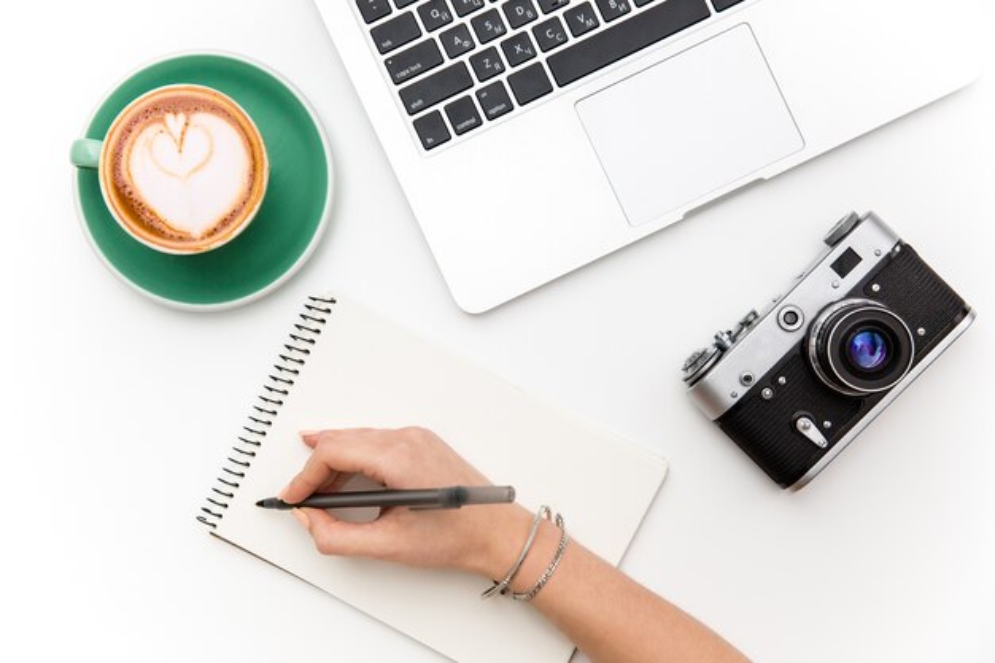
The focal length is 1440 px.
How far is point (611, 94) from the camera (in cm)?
81.2
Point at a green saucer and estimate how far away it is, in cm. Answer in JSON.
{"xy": [275, 215], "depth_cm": 81.9}
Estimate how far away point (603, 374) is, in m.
0.844
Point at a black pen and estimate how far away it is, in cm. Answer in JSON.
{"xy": [402, 500], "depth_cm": 74.2}
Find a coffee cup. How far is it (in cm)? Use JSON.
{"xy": [180, 169], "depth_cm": 78.4}
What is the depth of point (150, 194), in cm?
78.4
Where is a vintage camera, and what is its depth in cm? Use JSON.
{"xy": [827, 350], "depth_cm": 79.0}
